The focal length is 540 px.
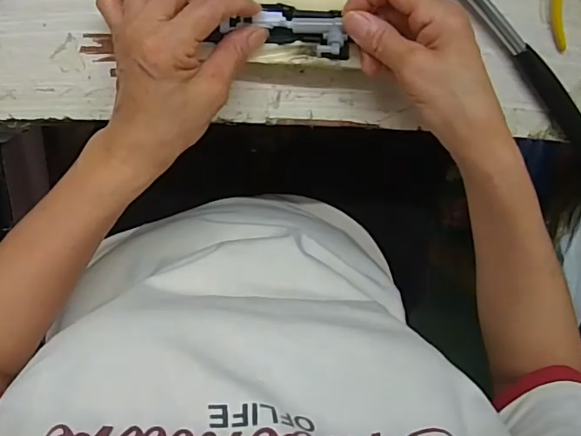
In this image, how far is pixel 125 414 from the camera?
20.3cm

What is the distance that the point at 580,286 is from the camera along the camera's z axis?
1.680 feet

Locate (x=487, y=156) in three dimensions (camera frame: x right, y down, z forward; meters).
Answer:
(0.107, -0.030, 0.274)

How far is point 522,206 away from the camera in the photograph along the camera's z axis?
0.29m

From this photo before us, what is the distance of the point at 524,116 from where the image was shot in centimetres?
36.5

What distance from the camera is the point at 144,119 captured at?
26.7cm

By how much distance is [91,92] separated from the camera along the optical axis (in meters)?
0.32

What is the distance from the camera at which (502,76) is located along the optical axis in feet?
1.16

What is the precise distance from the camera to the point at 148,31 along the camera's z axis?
24.9 cm

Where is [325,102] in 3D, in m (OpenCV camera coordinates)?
(0.025, -0.074, 0.345)

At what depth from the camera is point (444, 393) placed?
0.26 metres

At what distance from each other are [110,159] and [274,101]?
11.5 centimetres

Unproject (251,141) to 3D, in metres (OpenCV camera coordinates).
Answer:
(-0.041, -0.081, 0.568)
